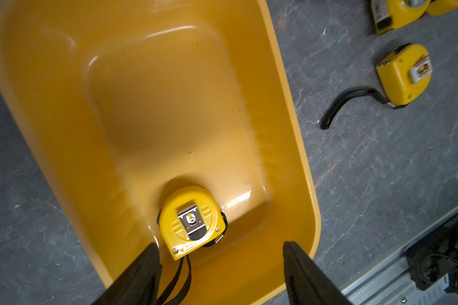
The gap from the gripper tips to the tape measure at (404, 69) is around 11.2 inches.
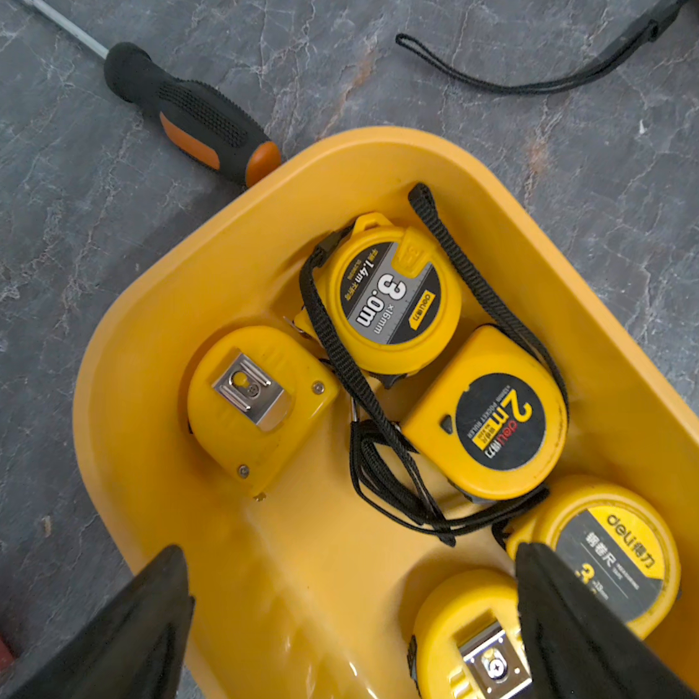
The gap from the gripper tips to the screwdriver is around 6.9 inches.
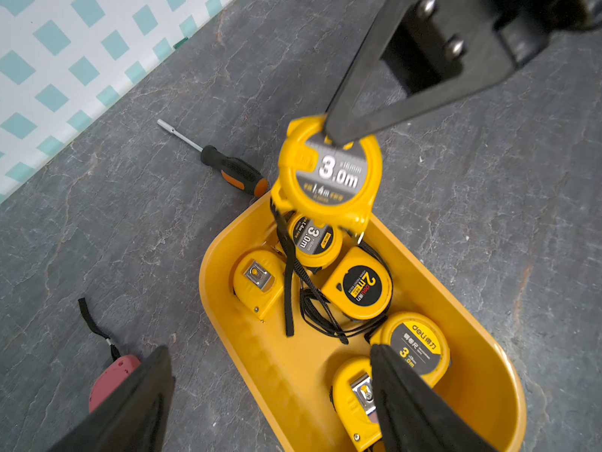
The gap from the gripper tips to the clip-up tape measure at (327, 182) is around 3.1 inches.
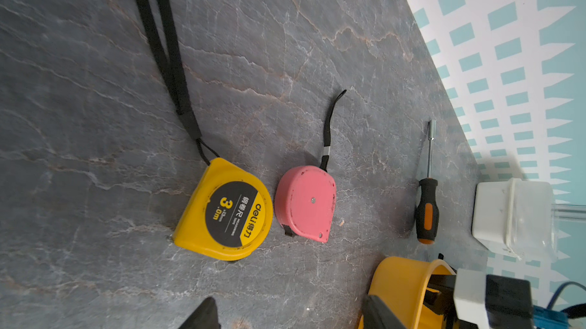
The gap from the gripper tips to the yellow tape measure at (225, 222) is around 2.5 inches.
